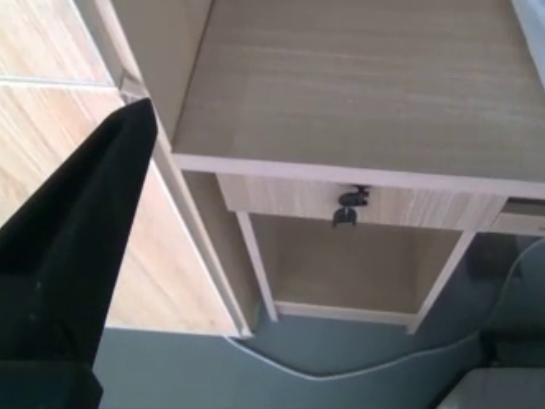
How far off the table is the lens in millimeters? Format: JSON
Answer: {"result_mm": 408}
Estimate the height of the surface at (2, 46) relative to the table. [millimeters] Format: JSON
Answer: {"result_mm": 143}
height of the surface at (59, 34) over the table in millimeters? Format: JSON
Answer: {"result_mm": 158}
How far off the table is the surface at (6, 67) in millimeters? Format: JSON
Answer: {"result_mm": 121}
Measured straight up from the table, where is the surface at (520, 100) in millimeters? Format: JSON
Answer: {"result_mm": 0}
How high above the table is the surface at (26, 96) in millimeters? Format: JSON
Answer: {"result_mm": 89}
